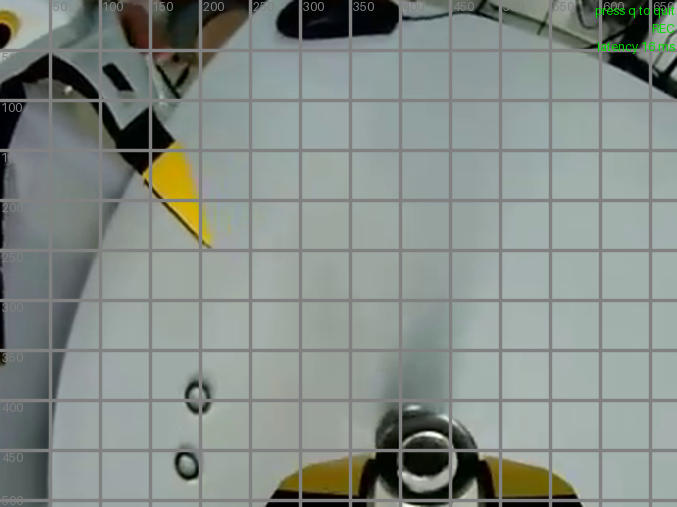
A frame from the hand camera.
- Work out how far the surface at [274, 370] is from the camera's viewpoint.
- Depth: 19.8cm.
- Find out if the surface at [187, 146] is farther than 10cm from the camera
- Yes.
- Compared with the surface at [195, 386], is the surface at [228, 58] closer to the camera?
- No.
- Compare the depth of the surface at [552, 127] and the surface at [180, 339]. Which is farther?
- Farther: the surface at [552, 127]
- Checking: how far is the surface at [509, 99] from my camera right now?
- 25.7cm, roughly.
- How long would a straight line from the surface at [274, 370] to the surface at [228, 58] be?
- Close to 27.4cm.
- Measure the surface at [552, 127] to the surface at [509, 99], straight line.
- Around 4.0cm.
